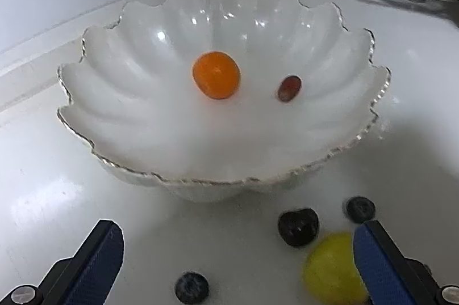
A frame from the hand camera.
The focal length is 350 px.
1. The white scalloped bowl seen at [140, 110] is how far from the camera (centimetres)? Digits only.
32.8
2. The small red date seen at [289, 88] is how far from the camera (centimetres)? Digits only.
32.6
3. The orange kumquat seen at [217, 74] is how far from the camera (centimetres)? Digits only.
31.3
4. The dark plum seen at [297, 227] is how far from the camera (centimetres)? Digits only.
22.8
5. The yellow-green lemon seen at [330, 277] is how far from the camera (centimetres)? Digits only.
18.4
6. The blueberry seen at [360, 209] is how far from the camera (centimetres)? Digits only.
24.3
